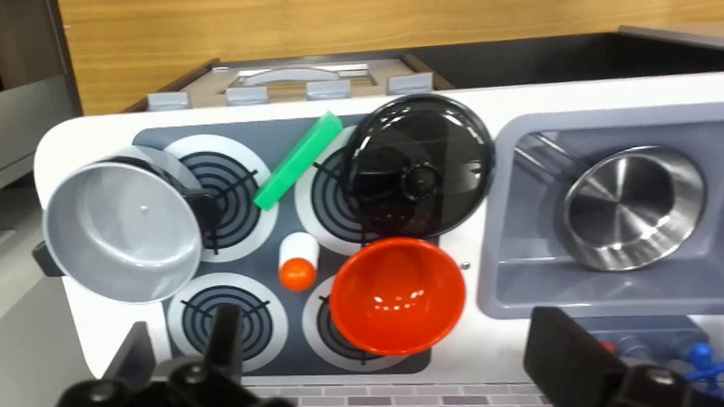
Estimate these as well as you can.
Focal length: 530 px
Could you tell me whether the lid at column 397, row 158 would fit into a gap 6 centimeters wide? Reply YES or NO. NO
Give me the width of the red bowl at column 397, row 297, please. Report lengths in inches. 4.3 inches
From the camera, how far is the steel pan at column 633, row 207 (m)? 0.494 meters
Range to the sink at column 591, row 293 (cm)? 50.0 centimeters
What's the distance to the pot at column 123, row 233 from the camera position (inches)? 19.1 inches
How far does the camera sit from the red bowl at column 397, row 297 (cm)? 46.3 centimeters
